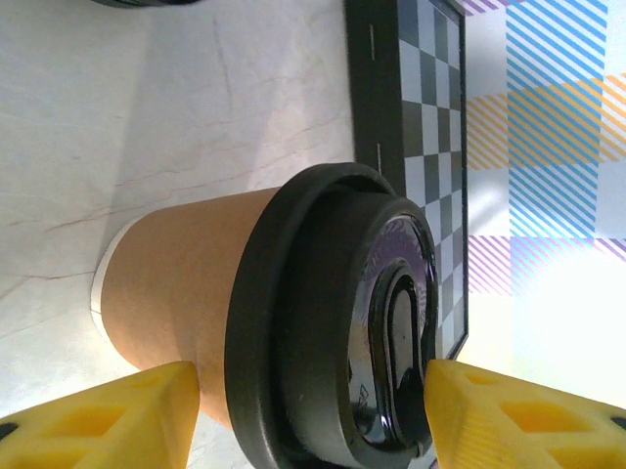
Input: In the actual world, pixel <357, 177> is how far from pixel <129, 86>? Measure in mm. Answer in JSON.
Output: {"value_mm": 99}
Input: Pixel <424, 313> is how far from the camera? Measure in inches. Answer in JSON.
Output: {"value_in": 4.9}
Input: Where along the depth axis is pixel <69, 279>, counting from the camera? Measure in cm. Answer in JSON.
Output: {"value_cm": 13.1}
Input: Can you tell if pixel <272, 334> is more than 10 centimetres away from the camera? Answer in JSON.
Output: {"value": false}
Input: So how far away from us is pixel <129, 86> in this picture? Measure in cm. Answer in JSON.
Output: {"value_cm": 14.6}
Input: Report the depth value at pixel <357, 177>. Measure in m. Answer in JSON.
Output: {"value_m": 0.109}
